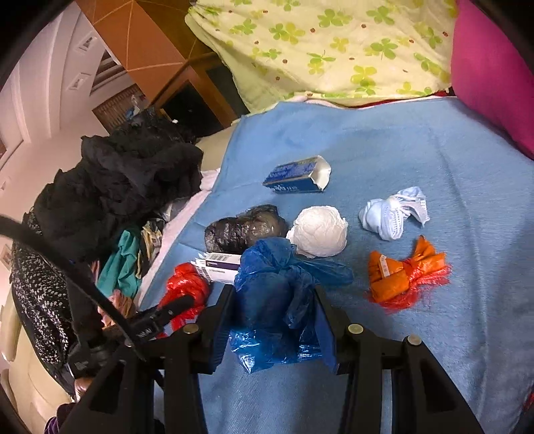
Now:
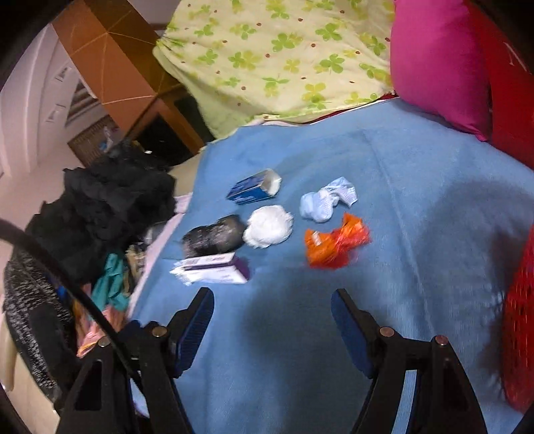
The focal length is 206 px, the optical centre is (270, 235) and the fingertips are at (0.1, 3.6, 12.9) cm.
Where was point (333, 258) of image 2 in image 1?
[404, 297]
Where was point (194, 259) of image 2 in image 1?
[220, 255]
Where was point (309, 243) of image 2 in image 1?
[373, 269]
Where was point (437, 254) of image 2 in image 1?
[505, 310]
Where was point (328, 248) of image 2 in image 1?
[399, 284]
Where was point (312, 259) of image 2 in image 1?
[376, 292]
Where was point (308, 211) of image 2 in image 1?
[374, 223]
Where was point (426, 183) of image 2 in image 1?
[503, 215]
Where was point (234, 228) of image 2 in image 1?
[272, 227]
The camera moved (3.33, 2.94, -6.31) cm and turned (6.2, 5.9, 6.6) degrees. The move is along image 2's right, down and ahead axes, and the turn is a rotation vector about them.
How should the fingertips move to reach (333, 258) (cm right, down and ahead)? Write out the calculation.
Match in image 1: (404, 297)
Lens distortion: too large to triangulate
Depth by eye ≈ 20.0 cm
Right of the camera ≈ 6.4 cm
Down from the camera ≈ 2.4 cm
Offset = (right, down, depth) - fingertips = (6.4, 2.4, 20.0) - (0.1, 3.6, 12.9) = (6.3, -1.2, 7.1) cm
Would closing now pinch that exact spot? no
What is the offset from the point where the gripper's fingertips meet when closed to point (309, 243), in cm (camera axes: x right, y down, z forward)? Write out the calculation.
Match in image 1: (373, 269)
Lens distortion: too large to triangulate
Depth by eye ≈ 22.6 cm
Right of the camera = (x - centre x) * depth / focal length = (309 - 270) * 22.6 / 206 = 4.3 cm
Down from the camera = (y - centre y) * depth / focal length = (243 - 235) * 22.6 / 206 = 0.9 cm
Offset = (right, down, depth) - fingertips = (4.3, 0.9, 22.6) - (0.1, 3.6, 12.9) = (4.2, -2.7, 9.7) cm
Would closing now pinch that exact spot? no
